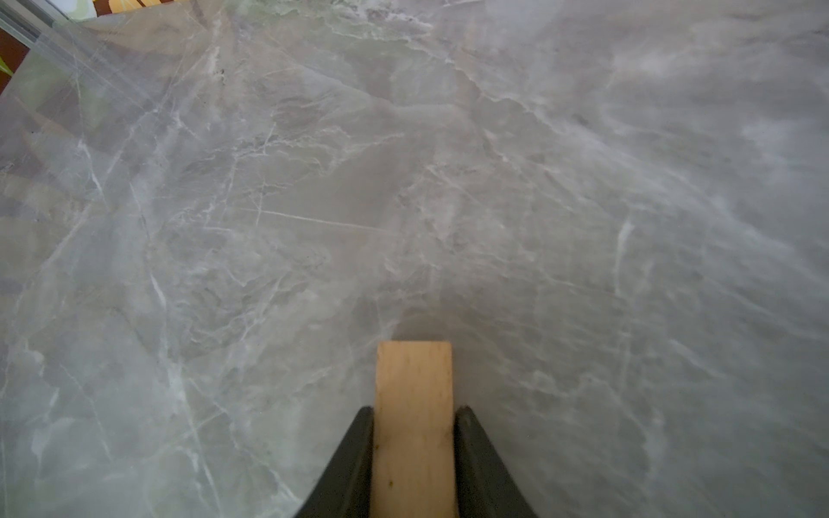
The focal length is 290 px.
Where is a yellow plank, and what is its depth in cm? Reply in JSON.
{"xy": [412, 468], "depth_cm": 8.2}
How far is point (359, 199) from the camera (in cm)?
13.7
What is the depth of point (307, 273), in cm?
13.0
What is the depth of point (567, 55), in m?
0.136
